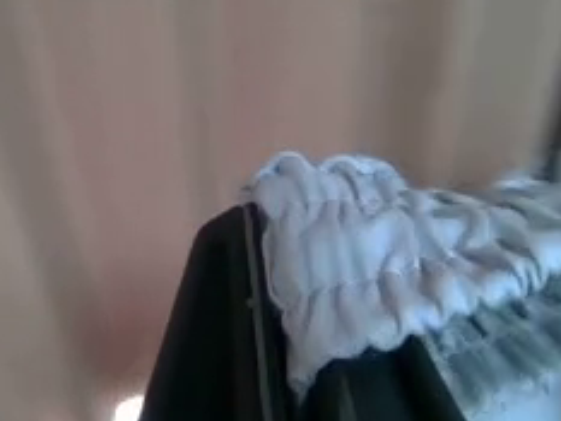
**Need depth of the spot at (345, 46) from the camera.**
Close to 92 centimeters.

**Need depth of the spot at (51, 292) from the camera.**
Close to 86 centimeters.

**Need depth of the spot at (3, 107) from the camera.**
Close to 72 centimeters.

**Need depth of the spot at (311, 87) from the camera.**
Close to 92 centimeters.

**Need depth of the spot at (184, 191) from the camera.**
Close to 89 centimeters.

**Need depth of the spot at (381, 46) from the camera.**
Close to 95 centimeters.

